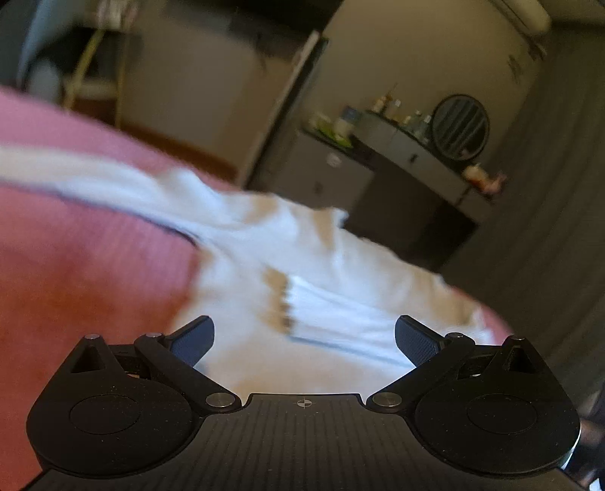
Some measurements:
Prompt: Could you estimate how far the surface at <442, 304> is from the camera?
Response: ~45.1 cm

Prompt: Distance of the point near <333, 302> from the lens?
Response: ~32.5 cm

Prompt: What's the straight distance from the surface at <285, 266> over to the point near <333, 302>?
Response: ~6.9 cm

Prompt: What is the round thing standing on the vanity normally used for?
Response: It is a mirror, normally used for looking at yourself while grooming or putting on makeup.

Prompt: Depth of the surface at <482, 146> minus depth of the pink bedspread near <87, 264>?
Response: ~131.0 cm

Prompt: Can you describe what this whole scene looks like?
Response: A pale cloth or garment lies spread over a pink-covered surface that looks like a bed, with the black gripper in the foreground. Behind it is a vanity with drawers, small bottles and a round mirror, next to a long grey curtain. The background is blurry and the view is tilted.

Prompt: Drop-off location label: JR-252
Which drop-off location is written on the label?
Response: JR-252

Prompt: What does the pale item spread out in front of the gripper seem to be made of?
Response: It seems to be made of soft fabric.

